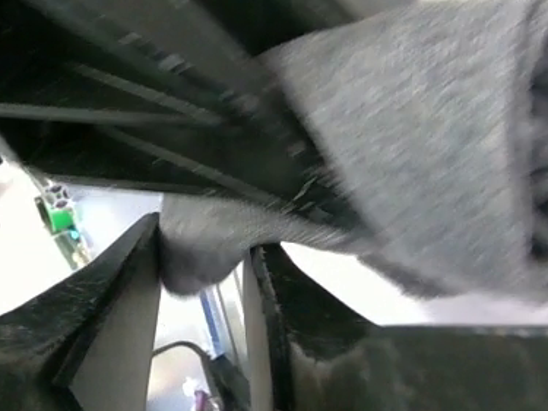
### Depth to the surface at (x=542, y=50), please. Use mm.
approximately 75 mm

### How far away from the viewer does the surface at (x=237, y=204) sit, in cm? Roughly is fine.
approximately 12 cm

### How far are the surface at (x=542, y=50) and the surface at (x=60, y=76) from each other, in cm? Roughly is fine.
approximately 8 cm

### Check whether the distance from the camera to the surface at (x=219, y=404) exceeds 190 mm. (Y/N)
Y

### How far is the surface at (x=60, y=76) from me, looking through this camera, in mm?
approximately 104 mm

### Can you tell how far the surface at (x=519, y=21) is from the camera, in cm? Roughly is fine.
approximately 7 cm

